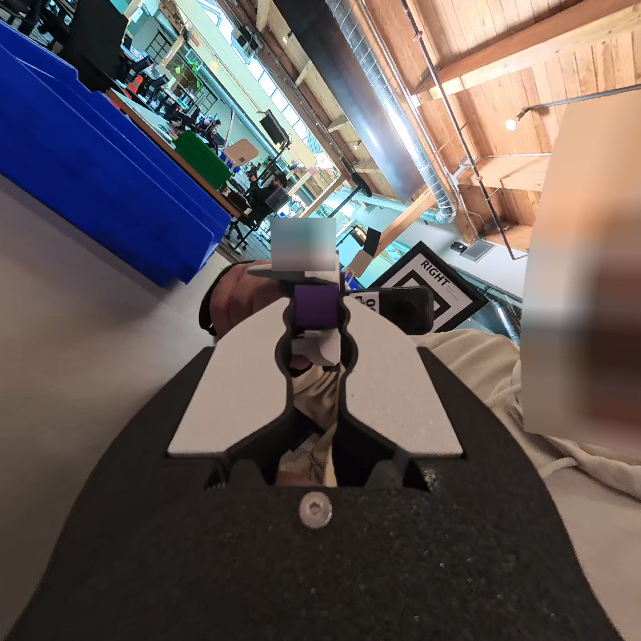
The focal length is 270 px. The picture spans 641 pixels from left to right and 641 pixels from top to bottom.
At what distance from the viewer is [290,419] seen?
0.245 feet

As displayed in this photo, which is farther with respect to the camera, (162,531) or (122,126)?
(122,126)

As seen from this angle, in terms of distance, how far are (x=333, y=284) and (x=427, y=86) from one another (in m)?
4.31

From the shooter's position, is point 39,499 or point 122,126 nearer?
point 39,499

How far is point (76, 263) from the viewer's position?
0.27m

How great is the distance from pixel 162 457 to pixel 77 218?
1.202ft

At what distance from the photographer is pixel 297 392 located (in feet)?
1.48

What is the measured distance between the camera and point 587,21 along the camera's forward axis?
1.73 metres

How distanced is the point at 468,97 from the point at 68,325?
450.2cm

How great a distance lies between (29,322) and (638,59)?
3550 millimetres

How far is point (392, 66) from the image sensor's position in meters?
3.07

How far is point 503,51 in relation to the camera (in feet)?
7.61

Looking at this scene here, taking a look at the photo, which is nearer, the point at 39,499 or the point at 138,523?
the point at 138,523

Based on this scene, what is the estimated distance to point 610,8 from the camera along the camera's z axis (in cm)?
164.3

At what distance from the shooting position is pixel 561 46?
74.96 inches

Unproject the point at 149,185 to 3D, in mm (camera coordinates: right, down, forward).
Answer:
(-183, -145, 292)

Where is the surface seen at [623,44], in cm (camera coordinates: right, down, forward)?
(214.9, -195.9, 194.6)
